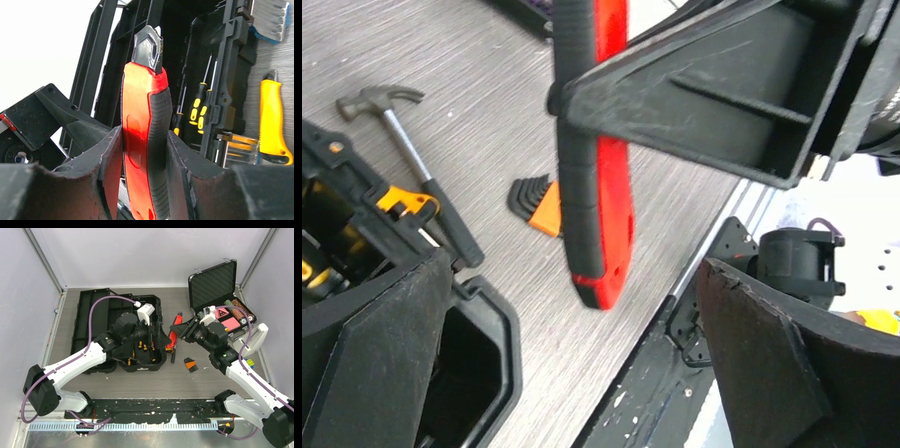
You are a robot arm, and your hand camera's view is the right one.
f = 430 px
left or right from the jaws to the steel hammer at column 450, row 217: left
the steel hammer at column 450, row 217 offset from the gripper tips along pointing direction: 0.143 metres
